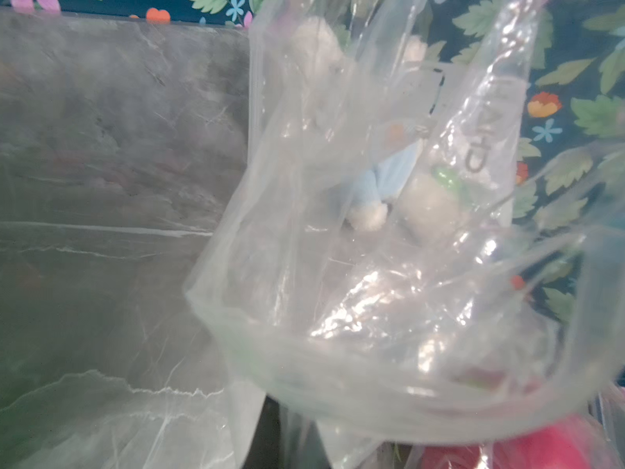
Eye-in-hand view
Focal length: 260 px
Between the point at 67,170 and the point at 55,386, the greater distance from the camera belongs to the point at 67,170.
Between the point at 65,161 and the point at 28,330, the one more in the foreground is the point at 28,330.
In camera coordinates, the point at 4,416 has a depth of 5 inches.
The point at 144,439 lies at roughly 6 inches from the camera.
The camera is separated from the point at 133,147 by 8 inches.
